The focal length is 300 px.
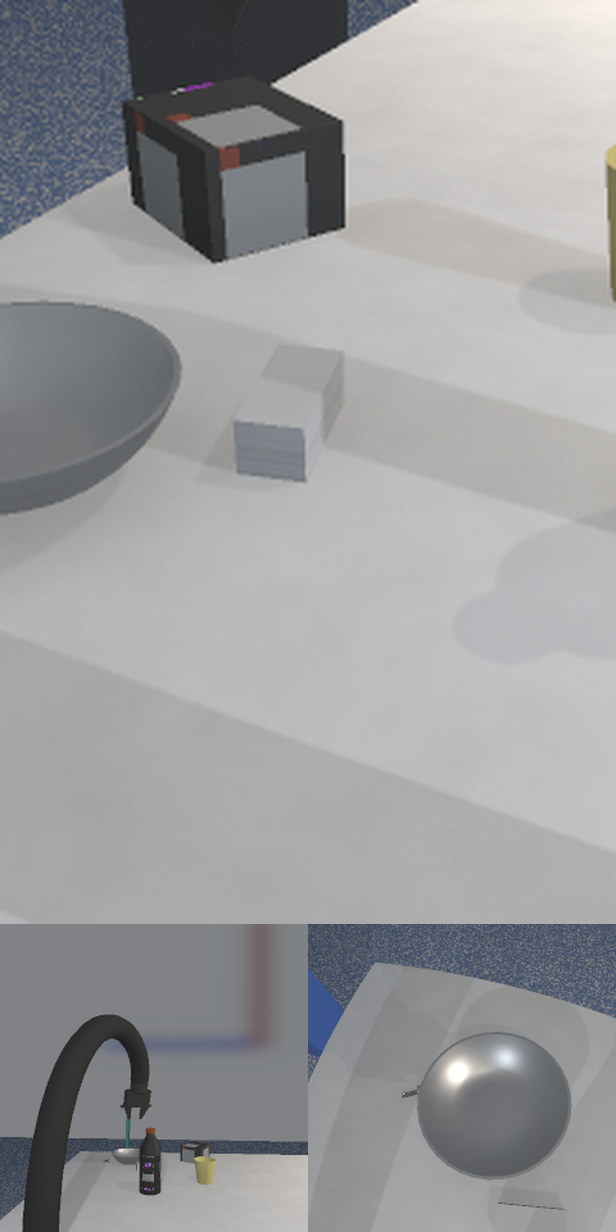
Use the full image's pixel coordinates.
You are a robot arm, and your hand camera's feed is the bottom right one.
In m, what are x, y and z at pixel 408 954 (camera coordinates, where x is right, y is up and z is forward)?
(-0.298, 0.672, 1.546)

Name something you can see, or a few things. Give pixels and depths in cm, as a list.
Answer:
- bowl (494,1105): 32.6 cm

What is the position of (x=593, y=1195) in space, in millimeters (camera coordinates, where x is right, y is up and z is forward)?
(136, -120, 277)

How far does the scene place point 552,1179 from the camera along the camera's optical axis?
0.952ft

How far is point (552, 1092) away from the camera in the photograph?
302mm

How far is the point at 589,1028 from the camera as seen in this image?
0.348m

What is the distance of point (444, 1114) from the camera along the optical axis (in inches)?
12.61

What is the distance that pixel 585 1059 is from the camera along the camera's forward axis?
13.13 inches

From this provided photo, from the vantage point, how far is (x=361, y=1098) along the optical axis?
361 millimetres

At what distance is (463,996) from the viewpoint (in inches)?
15.38

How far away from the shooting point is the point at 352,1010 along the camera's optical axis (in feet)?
1.362
